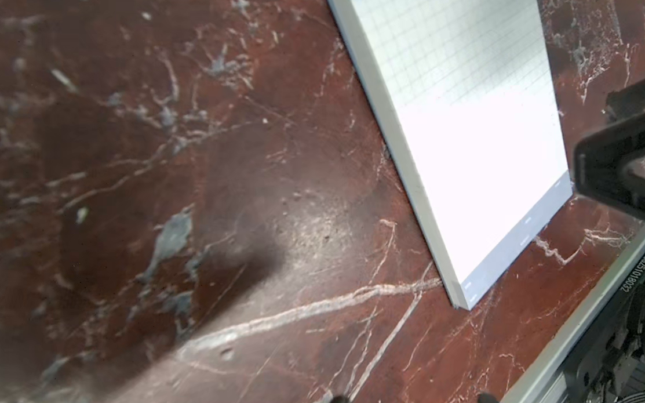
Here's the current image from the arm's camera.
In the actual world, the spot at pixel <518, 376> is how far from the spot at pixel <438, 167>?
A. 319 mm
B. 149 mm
B
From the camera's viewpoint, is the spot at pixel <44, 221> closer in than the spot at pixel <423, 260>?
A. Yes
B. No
A
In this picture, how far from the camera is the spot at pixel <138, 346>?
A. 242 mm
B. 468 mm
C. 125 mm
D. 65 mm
C
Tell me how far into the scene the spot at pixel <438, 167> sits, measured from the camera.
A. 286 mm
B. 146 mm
B
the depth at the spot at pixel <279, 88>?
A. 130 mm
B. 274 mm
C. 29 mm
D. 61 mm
A
